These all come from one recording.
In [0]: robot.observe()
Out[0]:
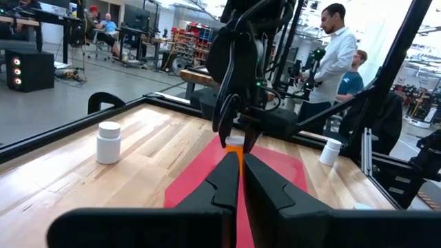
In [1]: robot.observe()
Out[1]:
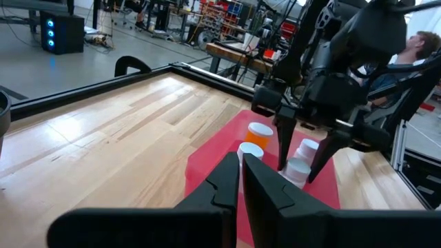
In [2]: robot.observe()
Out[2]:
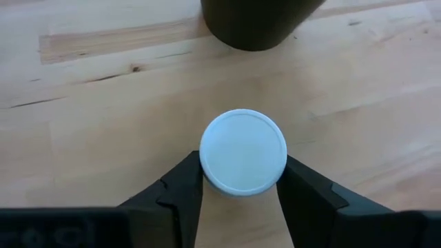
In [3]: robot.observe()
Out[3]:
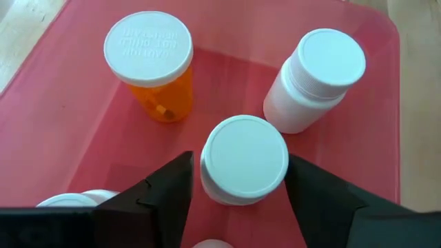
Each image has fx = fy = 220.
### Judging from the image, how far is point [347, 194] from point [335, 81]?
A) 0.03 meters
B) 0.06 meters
B)

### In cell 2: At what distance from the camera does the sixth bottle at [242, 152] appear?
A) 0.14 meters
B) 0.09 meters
B)

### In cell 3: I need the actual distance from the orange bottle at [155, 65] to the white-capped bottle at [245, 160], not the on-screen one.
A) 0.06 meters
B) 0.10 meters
A)

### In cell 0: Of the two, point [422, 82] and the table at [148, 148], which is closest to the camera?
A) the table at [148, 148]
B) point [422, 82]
A)

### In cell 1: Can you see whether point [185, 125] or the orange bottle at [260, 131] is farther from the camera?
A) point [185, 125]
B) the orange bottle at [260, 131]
A)

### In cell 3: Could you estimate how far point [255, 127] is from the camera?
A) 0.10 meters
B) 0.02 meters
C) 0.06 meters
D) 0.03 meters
A)

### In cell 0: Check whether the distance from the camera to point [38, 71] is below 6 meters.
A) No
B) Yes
B)

